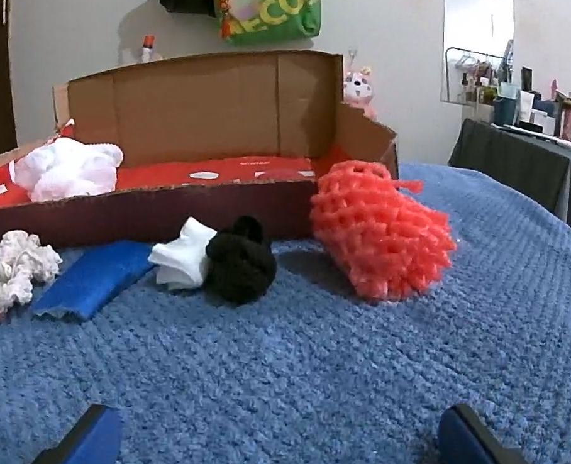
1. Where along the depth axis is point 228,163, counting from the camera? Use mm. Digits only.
461
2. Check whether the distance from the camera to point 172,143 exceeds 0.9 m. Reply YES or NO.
NO
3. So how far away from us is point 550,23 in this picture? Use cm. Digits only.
111
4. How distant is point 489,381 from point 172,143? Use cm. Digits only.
45
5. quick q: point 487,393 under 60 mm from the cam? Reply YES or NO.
NO
